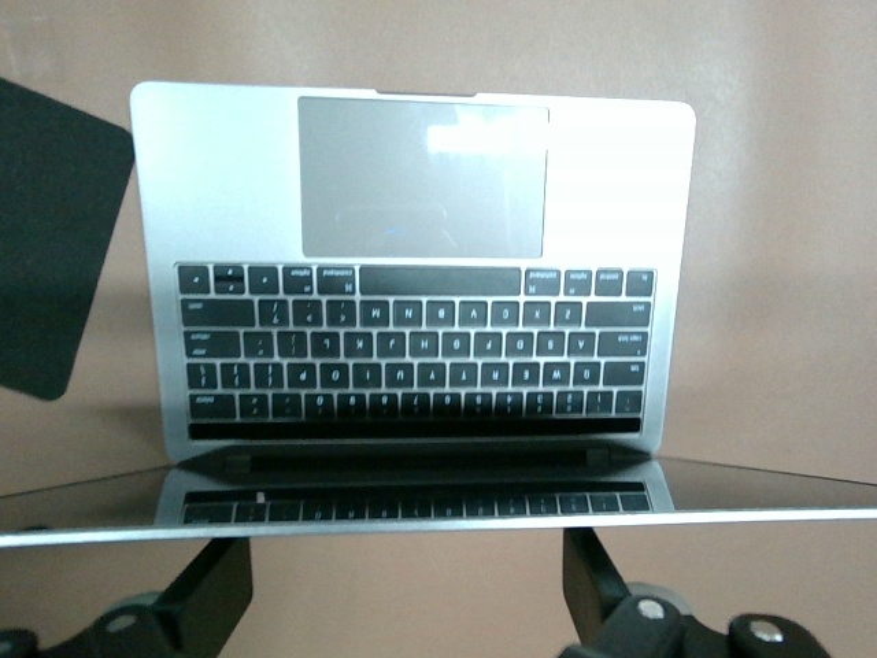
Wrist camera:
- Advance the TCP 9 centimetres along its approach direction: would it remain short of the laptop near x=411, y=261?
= Yes.
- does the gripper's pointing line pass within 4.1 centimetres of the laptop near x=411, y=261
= No.
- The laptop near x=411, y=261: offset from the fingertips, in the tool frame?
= Left 0.7 centimetres, then up 9.1 centimetres, then forward 14.4 centimetres.
